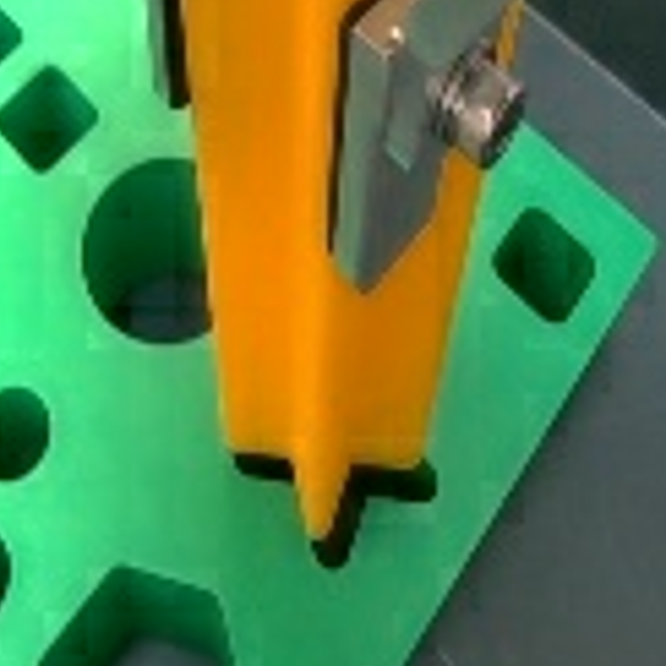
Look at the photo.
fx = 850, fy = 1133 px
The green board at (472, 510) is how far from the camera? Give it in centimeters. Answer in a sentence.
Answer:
Looking through the camera, the green board at (472, 510) is about 23.8 cm away.
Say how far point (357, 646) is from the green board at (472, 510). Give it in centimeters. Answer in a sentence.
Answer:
distance from point (357, 646) to the green board at (472, 510) is roughly 4.3 cm
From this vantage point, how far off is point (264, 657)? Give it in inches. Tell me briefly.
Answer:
Measured from the camera, point (264, 657) is 8.5 in away.
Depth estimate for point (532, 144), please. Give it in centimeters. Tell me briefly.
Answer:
Point (532, 144) lies at roughly 29.1 cm from the camera.
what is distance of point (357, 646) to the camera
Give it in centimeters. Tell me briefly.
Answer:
Point (357, 646) appears at a camera distance of 22.0 cm.
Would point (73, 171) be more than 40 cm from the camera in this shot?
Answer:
No.
